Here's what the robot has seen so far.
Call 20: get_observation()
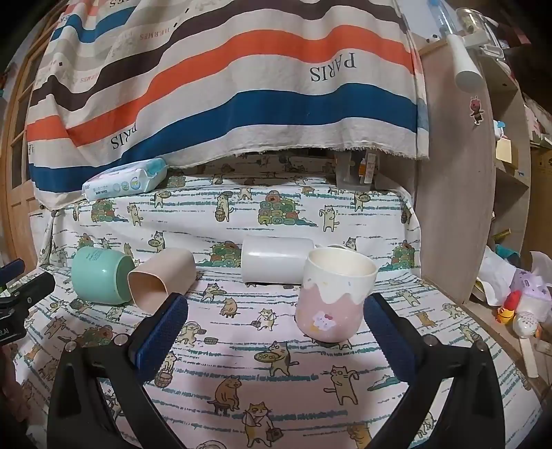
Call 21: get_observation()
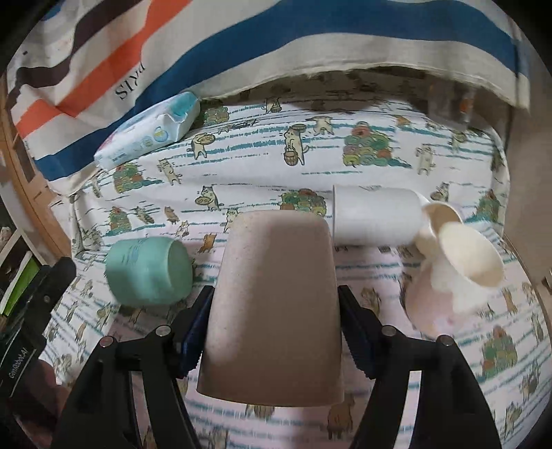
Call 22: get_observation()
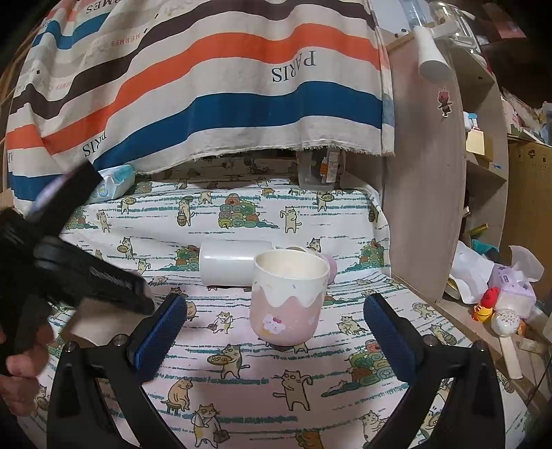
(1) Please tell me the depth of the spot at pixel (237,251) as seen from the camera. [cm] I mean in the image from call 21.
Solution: Around 10.7 cm
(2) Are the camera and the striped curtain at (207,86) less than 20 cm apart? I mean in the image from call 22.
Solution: No
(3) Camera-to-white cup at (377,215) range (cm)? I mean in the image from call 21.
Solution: Around 21.9 cm
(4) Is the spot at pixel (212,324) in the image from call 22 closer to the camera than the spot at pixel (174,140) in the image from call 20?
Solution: Yes
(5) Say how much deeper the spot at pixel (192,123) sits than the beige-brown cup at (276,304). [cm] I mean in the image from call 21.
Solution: Around 20.9 cm
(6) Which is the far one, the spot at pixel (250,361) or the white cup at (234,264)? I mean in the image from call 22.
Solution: The white cup at (234,264)
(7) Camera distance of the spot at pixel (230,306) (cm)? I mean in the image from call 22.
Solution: Around 29.2 cm
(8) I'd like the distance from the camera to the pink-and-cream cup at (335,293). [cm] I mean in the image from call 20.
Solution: Around 19.3 cm
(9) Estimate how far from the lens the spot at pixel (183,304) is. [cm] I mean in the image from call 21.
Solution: Around 24.3 cm
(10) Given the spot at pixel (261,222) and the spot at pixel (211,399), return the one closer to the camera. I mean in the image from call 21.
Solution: The spot at pixel (261,222)
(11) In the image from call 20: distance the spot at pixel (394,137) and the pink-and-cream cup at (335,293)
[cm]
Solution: Around 28.8 cm
